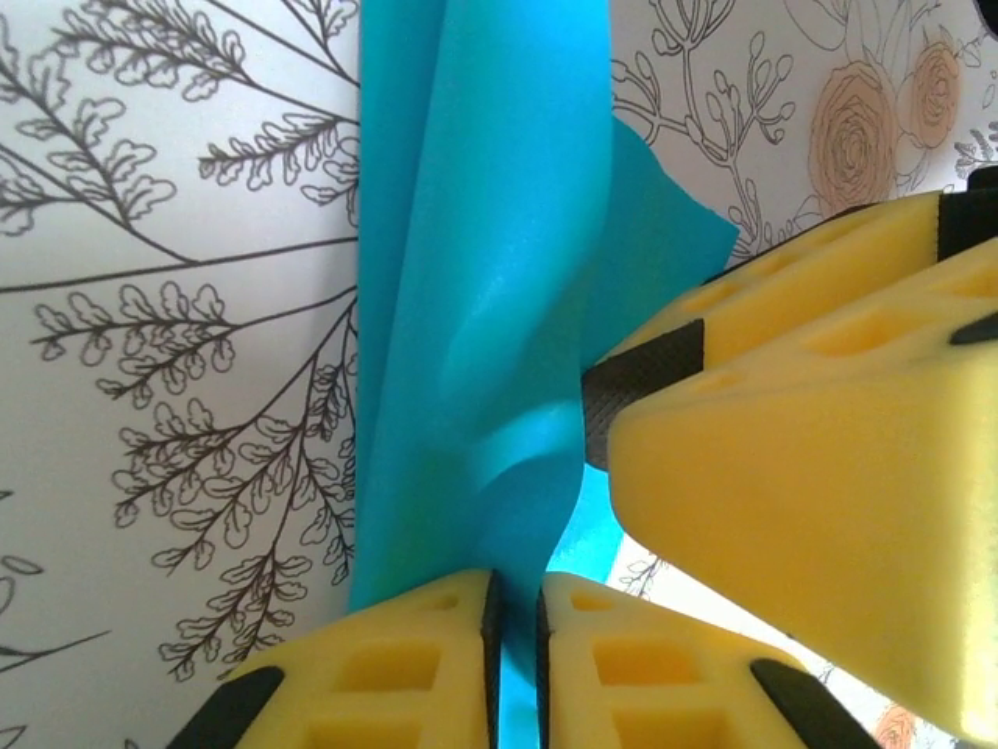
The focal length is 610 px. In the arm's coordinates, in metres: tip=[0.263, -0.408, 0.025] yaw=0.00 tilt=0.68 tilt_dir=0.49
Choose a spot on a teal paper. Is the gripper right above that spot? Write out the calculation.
Teal paper: pixel (527, 233)
Going straight down, the gripper lands at: (516, 597)
Gap right in the image ≈ 0.002 m
Gap up in the image ≈ 0.055 m
Image right, in the arm's axes = (cos(yaw), sin(yaw)) = (cos(0.00), sin(0.00)) = (1.000, 0.000)
Image up, in the arm's axes = (-sin(yaw), cos(yaw)) = (0.000, 1.000)
Move = gap right × image right + gap up × image up = 0.002 × (1.000, 0.000) + 0.055 × (0.000, 1.000) = (0.002, 0.055) m
New position = tip + move = (0.263, -0.408) + (0.002, 0.055) = (0.265, -0.353) m
Length of the move = √(0.002² + 0.055²) = 0.055 m
Lined up (within 0.02 m)? 0.055 ≥ 0.02, so no
